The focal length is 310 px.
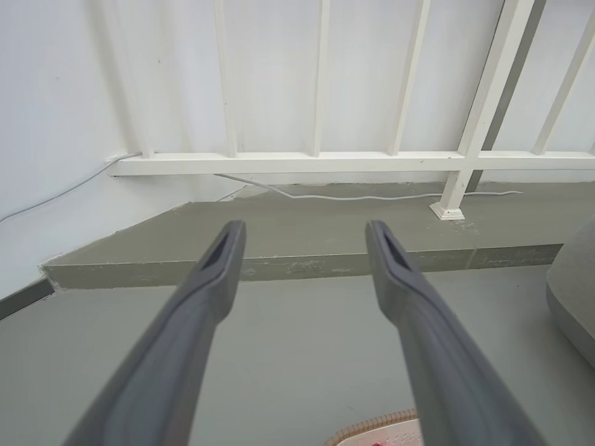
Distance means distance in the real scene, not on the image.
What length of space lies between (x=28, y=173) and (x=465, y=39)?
3.460 ft

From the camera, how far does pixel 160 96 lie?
2.175 ft

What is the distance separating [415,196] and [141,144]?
0.745 metres

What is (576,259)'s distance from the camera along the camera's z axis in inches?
20.83

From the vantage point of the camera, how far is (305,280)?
717 mm

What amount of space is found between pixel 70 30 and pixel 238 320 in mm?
607

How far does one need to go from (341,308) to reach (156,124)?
22.98 inches

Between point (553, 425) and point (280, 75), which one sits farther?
point (280, 75)

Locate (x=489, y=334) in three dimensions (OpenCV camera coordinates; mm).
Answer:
(388, 226, 617)

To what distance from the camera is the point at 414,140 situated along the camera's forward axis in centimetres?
94.9

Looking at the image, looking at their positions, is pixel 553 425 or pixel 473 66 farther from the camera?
pixel 473 66

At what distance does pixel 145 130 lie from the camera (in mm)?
627

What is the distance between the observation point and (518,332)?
2.034 feet

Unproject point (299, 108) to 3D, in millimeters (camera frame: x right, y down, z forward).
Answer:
(5, -328, 860)

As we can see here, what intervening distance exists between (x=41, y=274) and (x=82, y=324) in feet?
0.487

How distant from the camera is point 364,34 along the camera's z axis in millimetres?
761

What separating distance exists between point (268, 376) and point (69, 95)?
619mm

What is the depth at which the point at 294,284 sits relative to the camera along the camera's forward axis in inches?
27.84

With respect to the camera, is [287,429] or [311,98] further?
[311,98]

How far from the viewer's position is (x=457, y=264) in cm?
74.7

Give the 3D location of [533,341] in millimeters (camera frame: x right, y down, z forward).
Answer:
(474, 238, 605)
